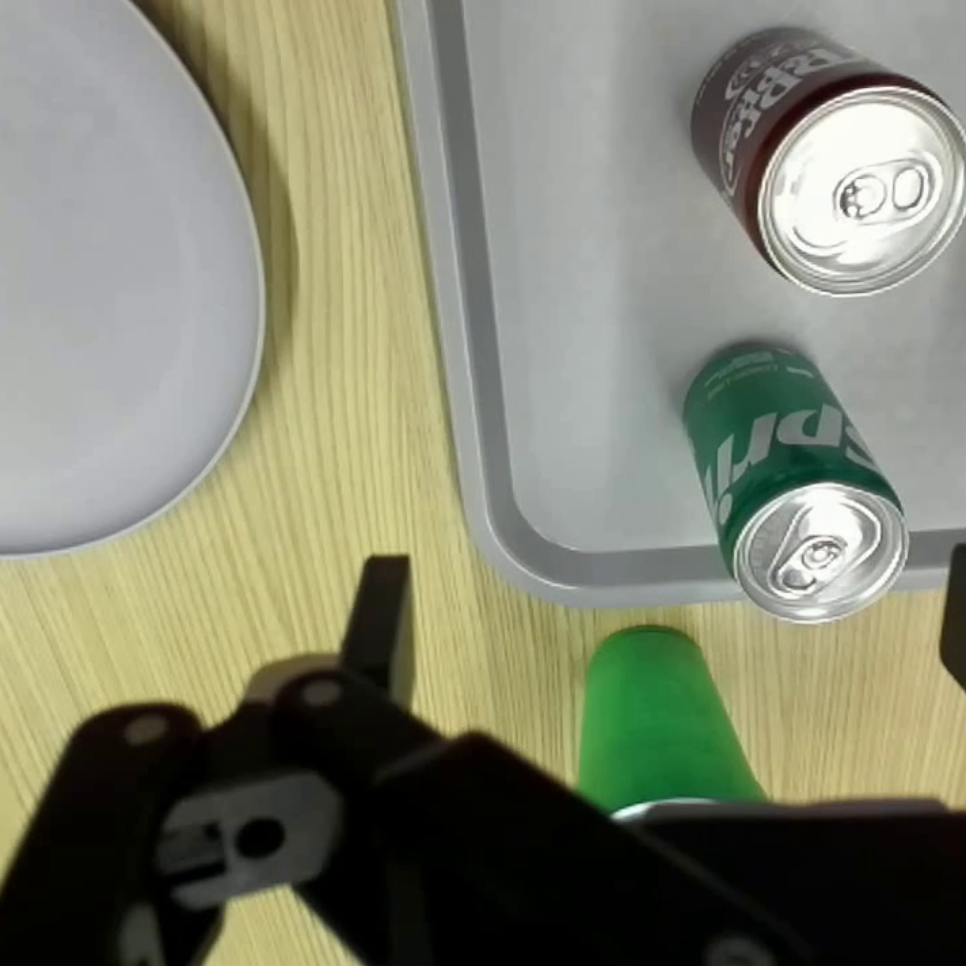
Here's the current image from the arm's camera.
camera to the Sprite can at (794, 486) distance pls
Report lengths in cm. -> around 29.8 centimetres
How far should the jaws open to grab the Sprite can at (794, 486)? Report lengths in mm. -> around 53 millimetres
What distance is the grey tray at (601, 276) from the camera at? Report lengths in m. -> around 0.374 metres
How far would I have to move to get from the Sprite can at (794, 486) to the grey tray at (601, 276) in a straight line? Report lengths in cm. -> around 12.0 centimetres
